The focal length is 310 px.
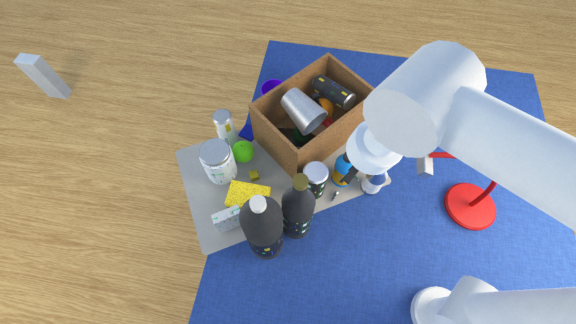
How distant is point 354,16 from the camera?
2.173m

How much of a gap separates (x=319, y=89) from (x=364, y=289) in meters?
0.556

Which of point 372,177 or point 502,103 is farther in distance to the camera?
point 372,177

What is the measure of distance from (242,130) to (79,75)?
152.6 centimetres

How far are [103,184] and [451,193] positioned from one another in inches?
61.47

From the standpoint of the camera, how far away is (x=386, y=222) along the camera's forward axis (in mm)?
858

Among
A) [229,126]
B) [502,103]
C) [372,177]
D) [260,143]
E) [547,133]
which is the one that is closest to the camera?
[547,133]

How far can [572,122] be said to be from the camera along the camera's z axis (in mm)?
1767

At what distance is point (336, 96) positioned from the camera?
0.874 meters

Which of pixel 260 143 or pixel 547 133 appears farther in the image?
pixel 260 143

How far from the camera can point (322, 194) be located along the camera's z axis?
0.882 meters

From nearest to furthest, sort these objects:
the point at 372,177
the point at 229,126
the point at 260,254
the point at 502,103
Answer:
the point at 502,103 → the point at 260,254 → the point at 372,177 → the point at 229,126

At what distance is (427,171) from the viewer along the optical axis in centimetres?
65.9

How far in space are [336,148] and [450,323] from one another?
52.5 cm

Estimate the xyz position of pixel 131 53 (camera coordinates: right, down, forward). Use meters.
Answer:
(-1.006, -0.701, 1.996)

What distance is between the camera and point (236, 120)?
5.767 feet

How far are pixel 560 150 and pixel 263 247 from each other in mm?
539

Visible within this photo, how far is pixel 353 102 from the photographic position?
34.93 inches

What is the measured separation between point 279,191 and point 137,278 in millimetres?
897

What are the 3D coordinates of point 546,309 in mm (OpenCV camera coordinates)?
(337, 193, 405)

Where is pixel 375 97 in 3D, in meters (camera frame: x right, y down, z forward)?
(0.096, -0.071, 0.341)

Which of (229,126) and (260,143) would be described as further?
(260,143)

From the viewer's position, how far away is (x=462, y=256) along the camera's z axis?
817 mm
